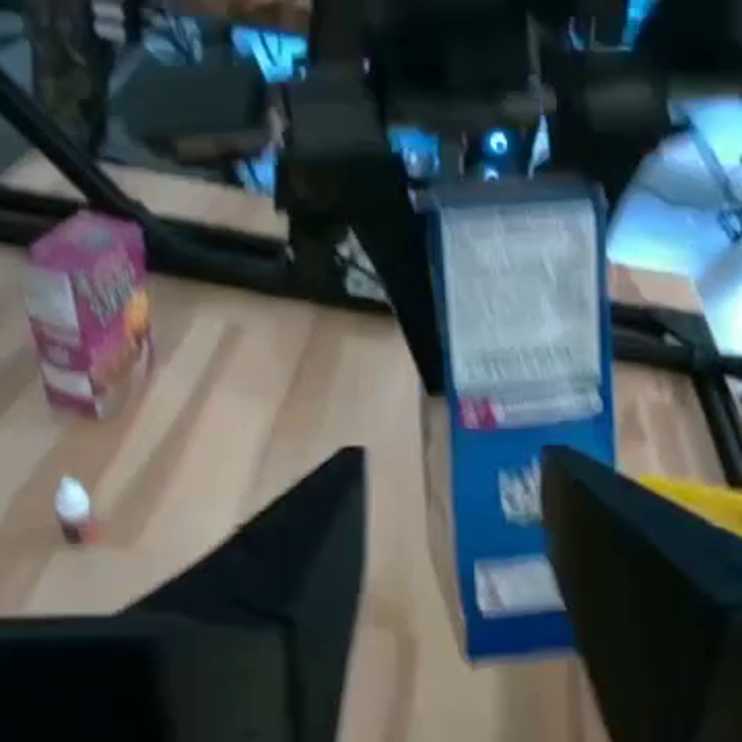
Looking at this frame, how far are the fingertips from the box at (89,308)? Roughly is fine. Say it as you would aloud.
Thirty-nine centimetres.
